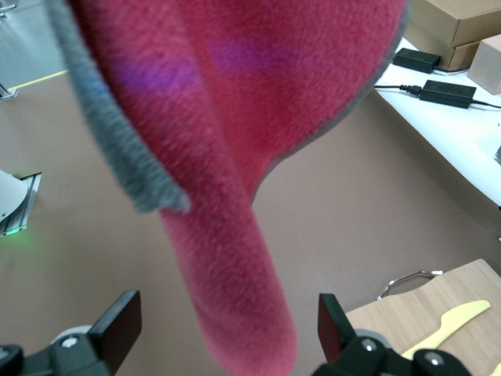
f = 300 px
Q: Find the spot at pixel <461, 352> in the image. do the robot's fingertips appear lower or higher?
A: higher
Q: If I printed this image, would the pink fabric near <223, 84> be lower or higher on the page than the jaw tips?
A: higher
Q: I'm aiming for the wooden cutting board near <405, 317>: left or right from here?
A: right
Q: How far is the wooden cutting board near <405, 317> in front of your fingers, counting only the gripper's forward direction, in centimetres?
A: 24.6 centimetres
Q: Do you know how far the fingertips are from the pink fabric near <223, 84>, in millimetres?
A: 110 millimetres
